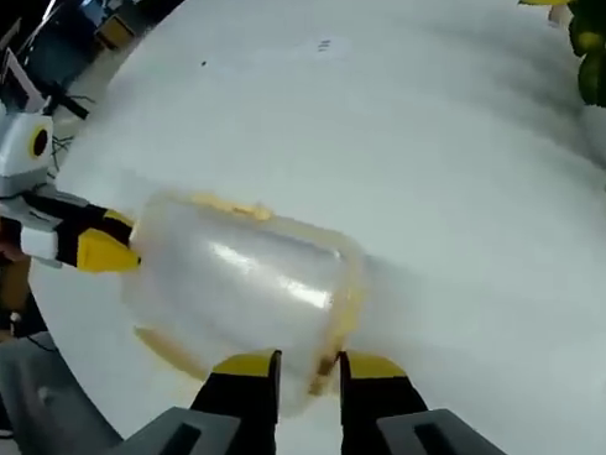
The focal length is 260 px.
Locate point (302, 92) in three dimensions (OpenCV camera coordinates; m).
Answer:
(-0.001, -0.153, 0.268)

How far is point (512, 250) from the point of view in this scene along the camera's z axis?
163 millimetres

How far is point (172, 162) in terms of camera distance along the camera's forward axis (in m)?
0.297

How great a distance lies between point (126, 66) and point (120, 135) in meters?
0.392

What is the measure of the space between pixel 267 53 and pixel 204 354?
1.252 feet

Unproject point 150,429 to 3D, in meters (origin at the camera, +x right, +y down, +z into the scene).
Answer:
(-0.040, 0.052, 0.043)

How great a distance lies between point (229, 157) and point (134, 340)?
241 mm

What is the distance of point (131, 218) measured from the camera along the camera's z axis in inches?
11.53

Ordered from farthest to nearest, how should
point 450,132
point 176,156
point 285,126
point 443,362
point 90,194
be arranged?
1. point 90,194
2. point 176,156
3. point 285,126
4. point 450,132
5. point 443,362

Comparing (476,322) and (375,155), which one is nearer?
(476,322)

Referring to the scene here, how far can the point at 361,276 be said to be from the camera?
195 millimetres

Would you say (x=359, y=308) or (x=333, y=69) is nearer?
(x=359, y=308)

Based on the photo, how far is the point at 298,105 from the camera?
0.861 feet

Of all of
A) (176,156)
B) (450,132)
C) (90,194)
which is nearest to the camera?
(450,132)

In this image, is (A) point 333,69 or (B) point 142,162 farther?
(B) point 142,162

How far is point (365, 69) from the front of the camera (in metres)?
0.255

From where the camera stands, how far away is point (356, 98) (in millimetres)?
245

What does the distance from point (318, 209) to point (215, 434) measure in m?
0.189

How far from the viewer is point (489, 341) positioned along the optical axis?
15.0 cm

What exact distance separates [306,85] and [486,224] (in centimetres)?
23.6

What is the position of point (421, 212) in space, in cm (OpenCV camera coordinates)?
(9.5, -1.3, 19.5)

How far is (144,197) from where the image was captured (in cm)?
29.6

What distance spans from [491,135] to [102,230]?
362 millimetres
